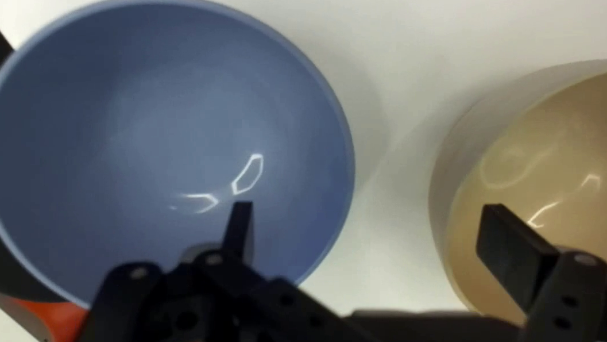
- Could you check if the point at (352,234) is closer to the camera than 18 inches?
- Yes.
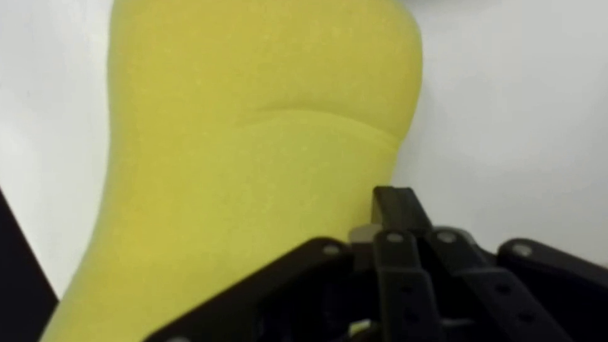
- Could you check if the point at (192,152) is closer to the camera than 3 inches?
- No.
